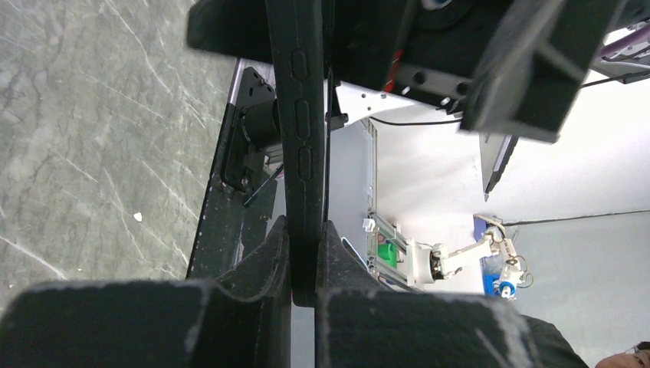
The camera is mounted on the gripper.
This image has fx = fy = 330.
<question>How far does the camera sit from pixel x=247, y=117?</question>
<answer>Approximately 0.467 m</answer>
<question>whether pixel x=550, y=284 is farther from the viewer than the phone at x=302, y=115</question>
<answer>Yes</answer>
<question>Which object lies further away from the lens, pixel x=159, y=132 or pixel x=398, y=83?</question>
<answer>Pixel x=159, y=132</answer>
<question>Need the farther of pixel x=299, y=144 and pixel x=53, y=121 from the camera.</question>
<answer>Pixel x=53, y=121</answer>
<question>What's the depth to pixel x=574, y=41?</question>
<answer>Approximately 0.112 m</answer>
